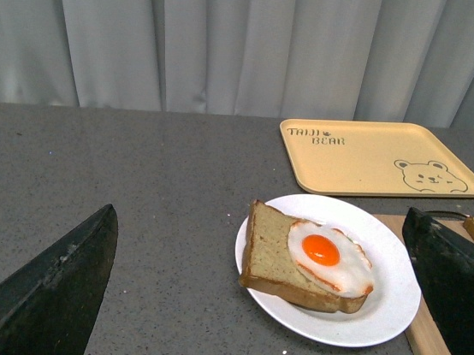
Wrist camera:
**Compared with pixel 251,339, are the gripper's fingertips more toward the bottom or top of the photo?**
top

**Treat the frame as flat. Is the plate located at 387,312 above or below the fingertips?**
below

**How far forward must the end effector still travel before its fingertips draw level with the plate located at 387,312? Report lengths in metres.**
~0.138 metres

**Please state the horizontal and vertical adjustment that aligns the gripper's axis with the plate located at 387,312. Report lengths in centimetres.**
15.3 centimetres right and 24.3 centimetres down

